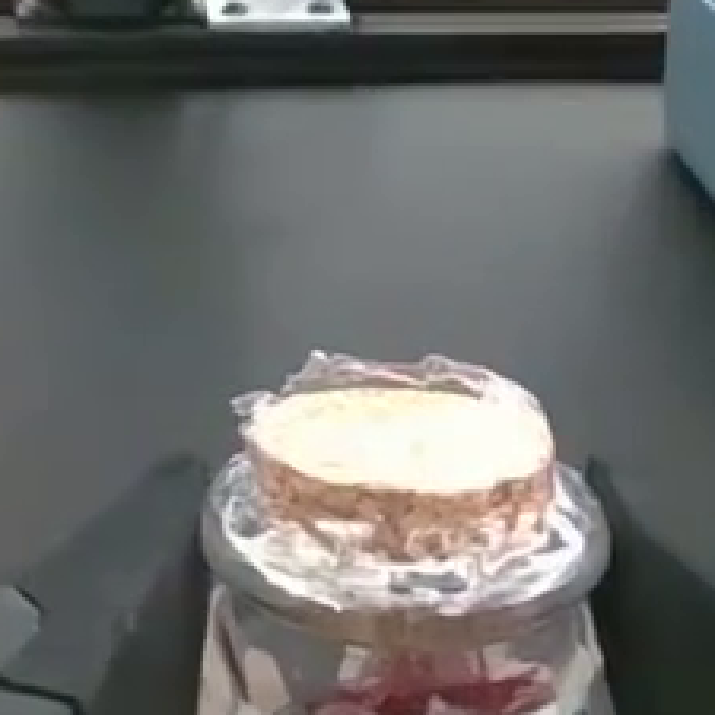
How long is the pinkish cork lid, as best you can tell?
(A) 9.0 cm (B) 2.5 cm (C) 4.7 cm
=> B
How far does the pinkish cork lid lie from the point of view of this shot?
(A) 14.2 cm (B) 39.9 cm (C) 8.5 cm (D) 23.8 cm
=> C
